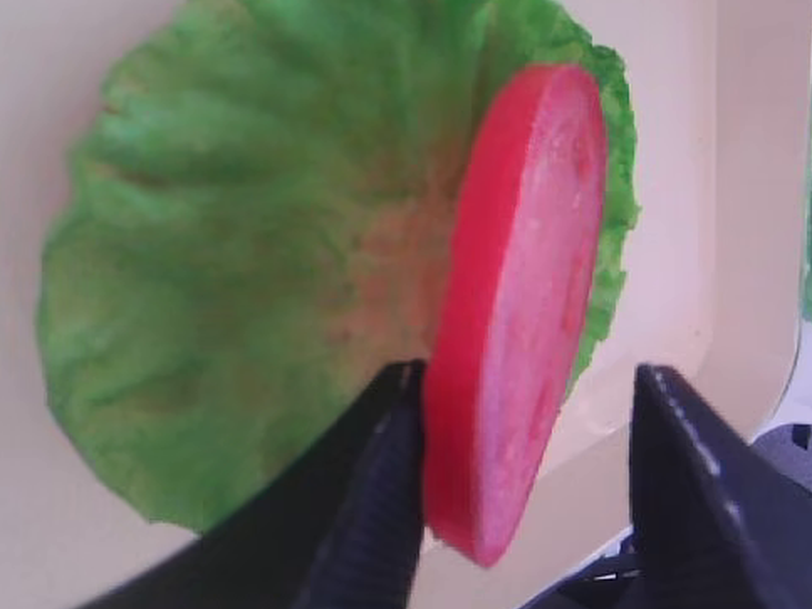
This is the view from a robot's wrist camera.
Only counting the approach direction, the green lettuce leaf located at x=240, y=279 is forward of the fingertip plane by 22 mm.
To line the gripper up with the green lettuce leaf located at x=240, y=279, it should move 49 mm left and 9 mm up.
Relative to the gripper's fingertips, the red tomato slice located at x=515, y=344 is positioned 3 mm left, 14 mm up and 8 mm back.
